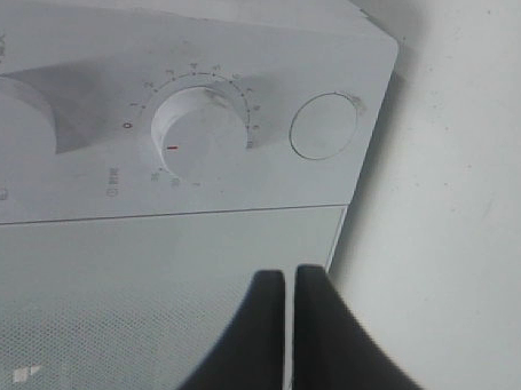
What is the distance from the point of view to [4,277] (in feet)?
0.838

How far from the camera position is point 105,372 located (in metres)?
0.307

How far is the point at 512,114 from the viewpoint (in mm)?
221

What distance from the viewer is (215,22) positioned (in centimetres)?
22.3

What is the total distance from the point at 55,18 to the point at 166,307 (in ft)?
0.511

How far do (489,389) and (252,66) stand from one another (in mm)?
163

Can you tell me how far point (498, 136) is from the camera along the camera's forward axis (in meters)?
0.227

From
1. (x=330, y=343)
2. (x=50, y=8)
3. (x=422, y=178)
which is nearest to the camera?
(x=330, y=343)

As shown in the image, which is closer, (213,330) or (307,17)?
(307,17)

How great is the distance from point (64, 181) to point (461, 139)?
0.553 ft

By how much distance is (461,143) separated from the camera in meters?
0.246

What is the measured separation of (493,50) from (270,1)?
0.105m

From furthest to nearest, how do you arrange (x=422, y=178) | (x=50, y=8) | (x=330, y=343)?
(x=422, y=178) → (x=50, y=8) → (x=330, y=343)

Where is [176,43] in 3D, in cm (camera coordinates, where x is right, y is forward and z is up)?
(-3.2, 22.1, 5.9)

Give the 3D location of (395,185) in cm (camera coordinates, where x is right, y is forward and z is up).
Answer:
(6.9, 28.9, 0.5)

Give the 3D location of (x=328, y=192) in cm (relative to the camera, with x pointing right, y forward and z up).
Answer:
(3.4, 29.0, 0.1)

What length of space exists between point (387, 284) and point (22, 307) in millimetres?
175

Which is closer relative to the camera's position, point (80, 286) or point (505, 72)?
point (505, 72)

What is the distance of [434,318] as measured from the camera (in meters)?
0.263

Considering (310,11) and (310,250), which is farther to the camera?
(310,250)

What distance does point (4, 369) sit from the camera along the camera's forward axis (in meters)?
0.283

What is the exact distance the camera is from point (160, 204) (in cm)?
26.1

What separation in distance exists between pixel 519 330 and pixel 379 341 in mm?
93
